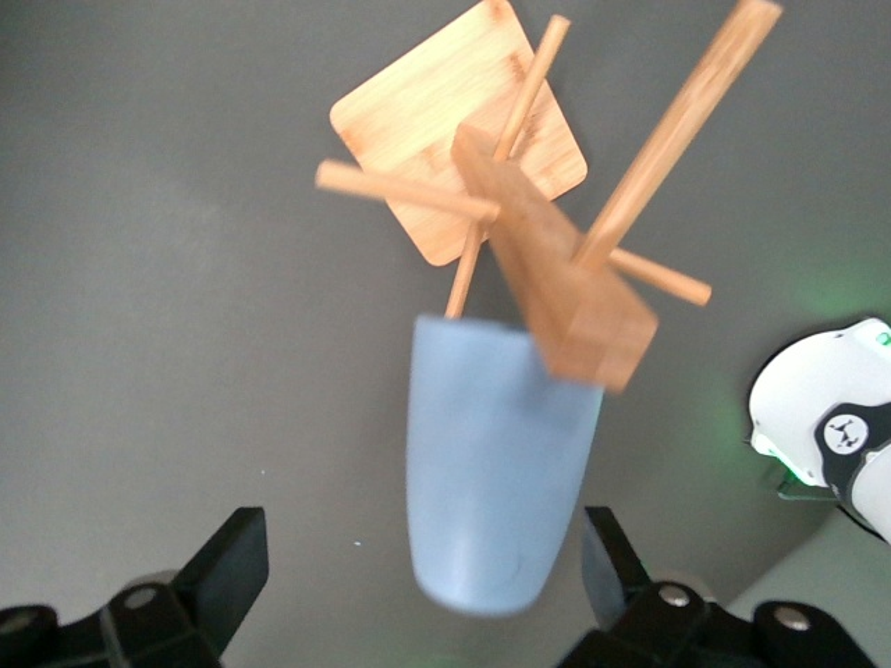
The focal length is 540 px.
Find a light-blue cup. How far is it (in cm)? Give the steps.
Location: (499, 432)
Edge pixels: (406, 462), (583, 476)
Size in the image = sqrt((583 - 406)^2 + (476 - 462)^2) = 178 px
True size ≈ 6.8 cm
Distance = focal length * true size / size in the image = 540 * 6.8 / 178 = 20.6 cm
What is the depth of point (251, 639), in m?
0.744
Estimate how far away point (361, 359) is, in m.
0.540
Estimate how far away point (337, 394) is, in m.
0.558
